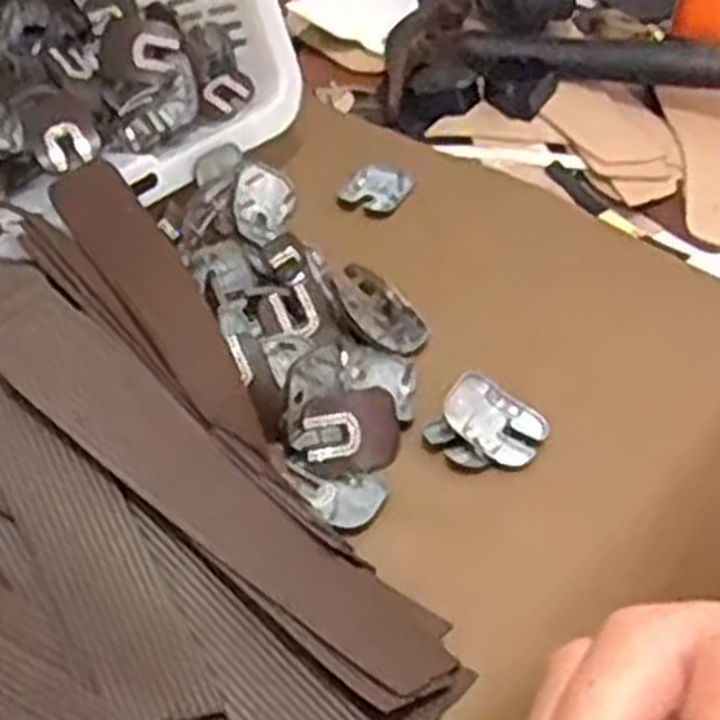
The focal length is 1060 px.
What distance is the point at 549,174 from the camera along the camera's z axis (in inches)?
22.67

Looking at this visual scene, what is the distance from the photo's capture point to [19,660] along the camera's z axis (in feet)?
1.03

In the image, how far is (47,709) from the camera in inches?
12.09

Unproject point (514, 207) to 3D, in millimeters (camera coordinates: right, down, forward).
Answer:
(79, -77, 550)

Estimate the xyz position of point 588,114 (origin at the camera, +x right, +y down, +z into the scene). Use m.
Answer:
(0.129, -0.138, 0.613)

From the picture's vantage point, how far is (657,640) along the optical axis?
188 mm

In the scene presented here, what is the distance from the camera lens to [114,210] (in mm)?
444

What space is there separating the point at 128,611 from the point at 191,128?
265mm

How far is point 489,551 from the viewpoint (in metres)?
0.38

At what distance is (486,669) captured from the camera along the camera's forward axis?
33.8 centimetres

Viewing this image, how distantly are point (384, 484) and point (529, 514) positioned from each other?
0.179 feet

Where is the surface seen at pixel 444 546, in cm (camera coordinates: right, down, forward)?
(3.0, 6.6, 37.1)

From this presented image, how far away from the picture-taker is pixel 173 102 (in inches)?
20.24

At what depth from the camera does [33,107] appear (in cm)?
49.2
